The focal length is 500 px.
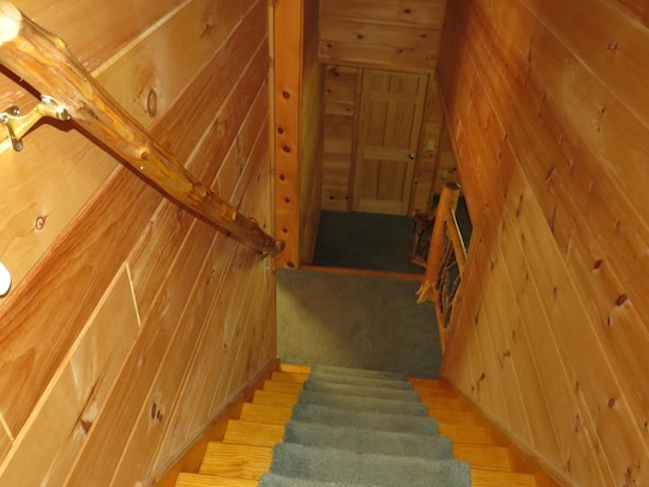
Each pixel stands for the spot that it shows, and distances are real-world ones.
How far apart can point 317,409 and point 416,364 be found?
1820 millimetres

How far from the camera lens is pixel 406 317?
4.64m

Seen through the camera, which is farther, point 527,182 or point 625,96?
point 527,182

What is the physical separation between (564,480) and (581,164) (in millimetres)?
972

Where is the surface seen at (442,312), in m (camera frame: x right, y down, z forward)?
(1.07, 0.63, 4.52)

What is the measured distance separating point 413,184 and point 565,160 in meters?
5.37

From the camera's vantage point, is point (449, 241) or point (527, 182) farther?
point (449, 241)

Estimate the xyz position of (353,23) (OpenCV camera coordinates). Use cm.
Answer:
(28, -212, 479)

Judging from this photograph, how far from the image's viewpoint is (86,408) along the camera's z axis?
3.09ft

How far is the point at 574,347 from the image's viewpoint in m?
1.41

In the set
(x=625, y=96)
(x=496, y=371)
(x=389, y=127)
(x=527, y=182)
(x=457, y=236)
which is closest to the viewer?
(x=625, y=96)

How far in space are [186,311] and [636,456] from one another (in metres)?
1.20

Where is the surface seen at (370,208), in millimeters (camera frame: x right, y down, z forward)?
(660, -510, 7195)

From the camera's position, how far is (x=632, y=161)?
115cm

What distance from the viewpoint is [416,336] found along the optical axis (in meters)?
4.46

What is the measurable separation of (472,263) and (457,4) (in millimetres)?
2325

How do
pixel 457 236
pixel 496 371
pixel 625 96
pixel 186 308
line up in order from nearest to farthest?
1. pixel 625 96
2. pixel 186 308
3. pixel 496 371
4. pixel 457 236

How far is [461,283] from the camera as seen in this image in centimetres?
317

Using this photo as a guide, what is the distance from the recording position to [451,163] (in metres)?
6.64

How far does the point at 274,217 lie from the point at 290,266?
1.98 meters

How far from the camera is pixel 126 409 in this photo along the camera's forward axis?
1.13m

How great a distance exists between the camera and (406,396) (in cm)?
322

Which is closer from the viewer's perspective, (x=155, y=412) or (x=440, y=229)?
(x=155, y=412)
